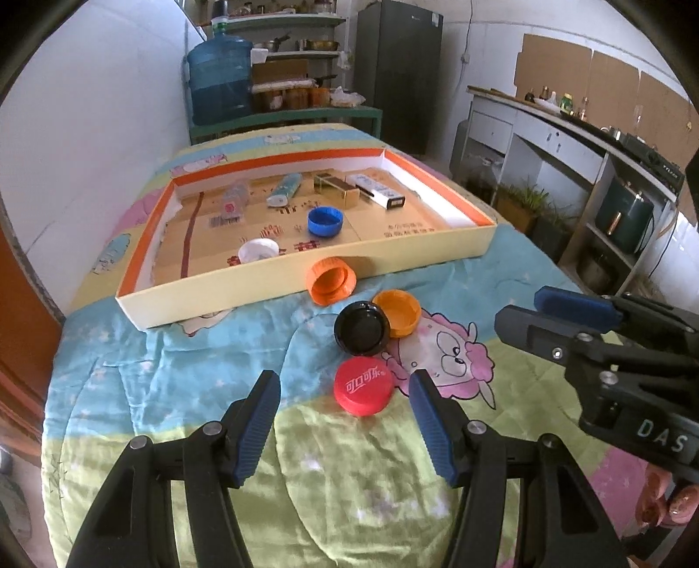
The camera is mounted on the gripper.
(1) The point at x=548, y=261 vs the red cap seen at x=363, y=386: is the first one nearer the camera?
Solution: nope
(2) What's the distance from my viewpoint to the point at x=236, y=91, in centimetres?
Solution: about 73.7 centimetres
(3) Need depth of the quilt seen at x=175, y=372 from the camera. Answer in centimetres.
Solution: about 12.9 centimetres
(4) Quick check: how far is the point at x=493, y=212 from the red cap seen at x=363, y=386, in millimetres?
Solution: about 297 millimetres
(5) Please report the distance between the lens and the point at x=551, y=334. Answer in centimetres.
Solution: about 8.6 centimetres
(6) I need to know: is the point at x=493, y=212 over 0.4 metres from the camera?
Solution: nope
